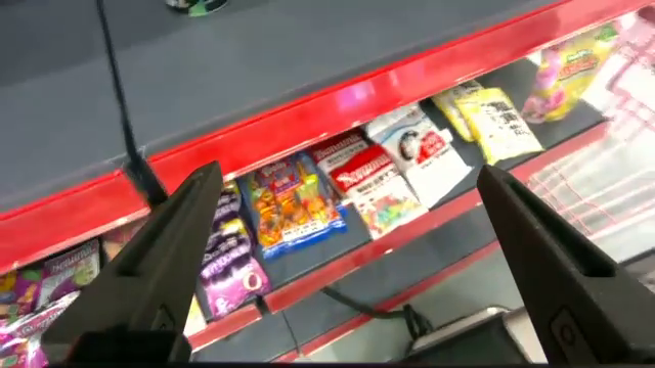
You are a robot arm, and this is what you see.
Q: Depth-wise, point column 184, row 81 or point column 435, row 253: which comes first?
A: point column 184, row 81
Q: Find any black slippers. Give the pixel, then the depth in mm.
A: Black slippers not visible.
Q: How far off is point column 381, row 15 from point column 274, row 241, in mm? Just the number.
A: 427
